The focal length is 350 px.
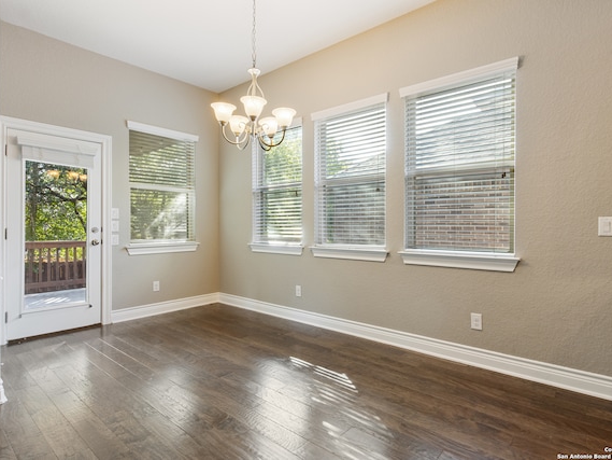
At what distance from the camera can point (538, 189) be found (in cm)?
252

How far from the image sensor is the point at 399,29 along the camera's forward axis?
320 centimetres

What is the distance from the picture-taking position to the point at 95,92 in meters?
3.87

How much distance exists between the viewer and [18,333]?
11.1 ft

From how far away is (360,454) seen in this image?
1730 mm

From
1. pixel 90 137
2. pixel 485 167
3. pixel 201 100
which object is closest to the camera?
pixel 485 167

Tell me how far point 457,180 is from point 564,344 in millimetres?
1396

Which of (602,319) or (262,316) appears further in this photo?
(262,316)

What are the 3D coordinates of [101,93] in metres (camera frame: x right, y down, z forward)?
(-2.29, -1.53, 3.92)

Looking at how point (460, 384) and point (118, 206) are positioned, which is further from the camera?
point (118, 206)

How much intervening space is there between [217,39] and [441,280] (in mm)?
3190

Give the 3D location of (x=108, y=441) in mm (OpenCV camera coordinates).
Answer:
(-1034, 1102, 1829)

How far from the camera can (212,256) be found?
500 cm

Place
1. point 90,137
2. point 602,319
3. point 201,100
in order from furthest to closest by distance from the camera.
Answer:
point 201,100
point 90,137
point 602,319

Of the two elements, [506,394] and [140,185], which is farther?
[140,185]

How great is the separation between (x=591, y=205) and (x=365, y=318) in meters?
2.02

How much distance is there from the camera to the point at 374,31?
11.1ft

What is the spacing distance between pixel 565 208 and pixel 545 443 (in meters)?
1.49

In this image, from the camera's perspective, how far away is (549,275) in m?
2.48

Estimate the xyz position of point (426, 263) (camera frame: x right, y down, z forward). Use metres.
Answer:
(1.05, 0.29, 3.04)

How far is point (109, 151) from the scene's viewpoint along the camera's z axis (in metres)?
3.96

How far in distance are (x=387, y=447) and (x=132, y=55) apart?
4.42 m

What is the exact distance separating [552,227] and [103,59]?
466 cm
